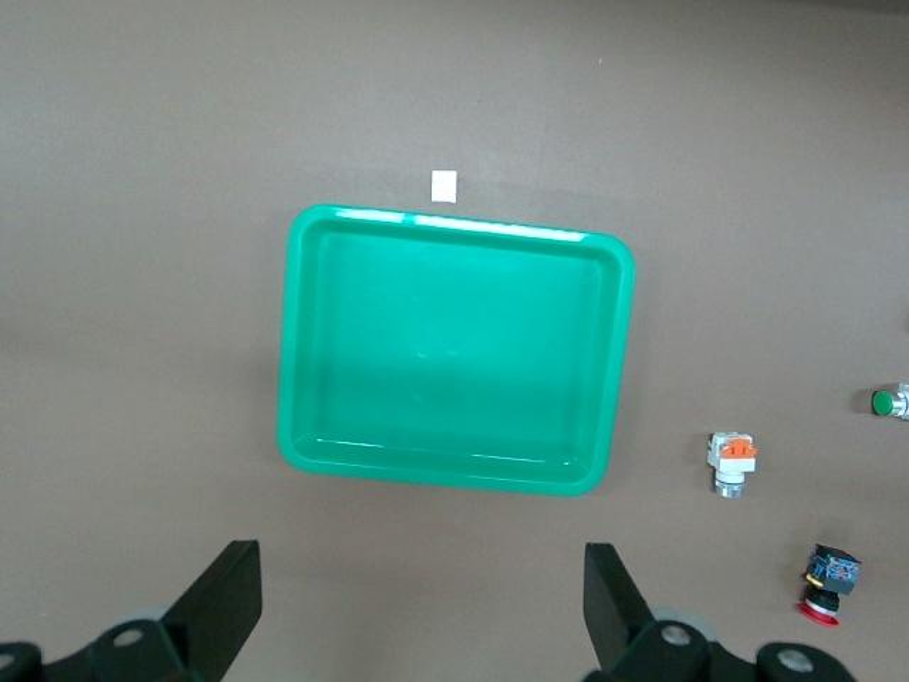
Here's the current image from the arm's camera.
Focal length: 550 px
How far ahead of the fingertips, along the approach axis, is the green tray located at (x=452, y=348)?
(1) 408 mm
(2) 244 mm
(1) 408 mm
